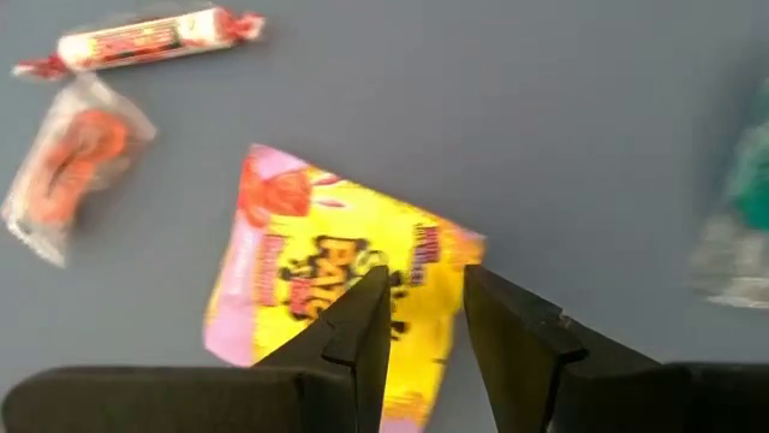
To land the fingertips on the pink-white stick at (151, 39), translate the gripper 89 mm to the left, 68 mm up and 45 mm forward.
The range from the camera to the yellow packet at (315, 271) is 121 mm.
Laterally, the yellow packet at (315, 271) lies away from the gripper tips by 33 mm to the left.
